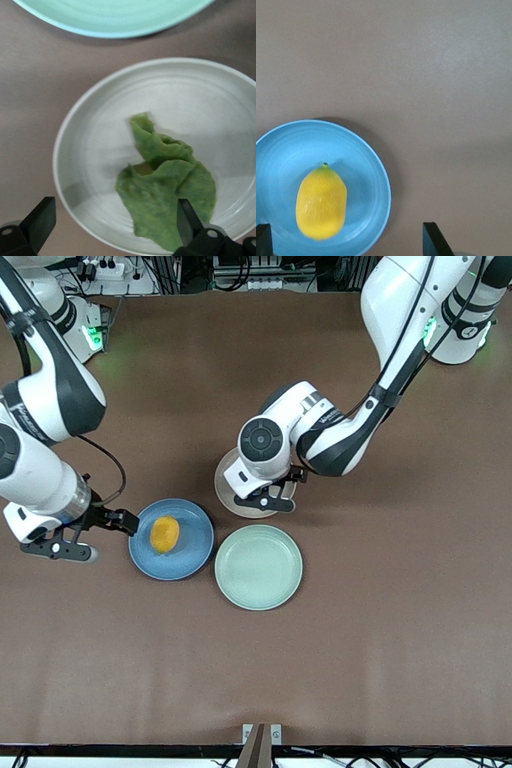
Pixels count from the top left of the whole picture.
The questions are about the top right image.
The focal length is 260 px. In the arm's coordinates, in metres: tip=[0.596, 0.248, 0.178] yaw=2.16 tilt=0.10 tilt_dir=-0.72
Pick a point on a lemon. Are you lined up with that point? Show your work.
Lemon: at (321, 202)
Going straight down, the gripper lands at: (367, 162)
Gap right in the image ≈ -0.047 m
Gap up in the image ≈ -0.033 m
Image right, in the arm's axes = (cos(yaw), sin(yaw)) = (cos(2.16), sin(2.16)) = (-0.556, 0.831)
Image up, in the arm's axes = (-sin(yaw), cos(yaw)) = (-0.831, -0.556)
Move = gap right * image right + gap up * image up = -0.047 * (-0.556, 0.831) + (-0.033) * (-0.831, -0.556) = (0.054, -0.021) m
Target = tip + move = (0.596, 0.248) + (0.054, -0.021) = (0.650, 0.227) m
Distance to move = sqrt(0.054^2 + (-0.021)^2) = 0.058 m
Lined up (within 0.02 m)? 0.058 >= 0.02, so no
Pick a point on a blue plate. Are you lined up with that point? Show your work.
Blue plate: at (271, 184)
Going straight down, the gripper lands at: (367, 162)
Gap right in the image ≈ -0.128 m
Gap up in the image ≈ -0.032 m
Image right, in the arm's axes = (cos(yaw), sin(yaw)) = (cos(2.16), sin(2.16)) = (-0.556, 0.831)
Image up, in the arm's axes = (-sin(yaw), cos(yaw)) = (-0.831, -0.556)
Move = gap right * image right + gap up * image up = -0.128 * (-0.556, 0.831) + (-0.032) * (-0.831, -0.556) = (0.098, -0.089) m
Target = tip + move = (0.596, 0.248) + (0.098, -0.089) = (0.694, 0.159) m
Distance to move = sqrt(0.098^2 + (-0.089)^2) = 0.132 m
Lined up (within 0.02 m)? 0.132 >= 0.02, so no
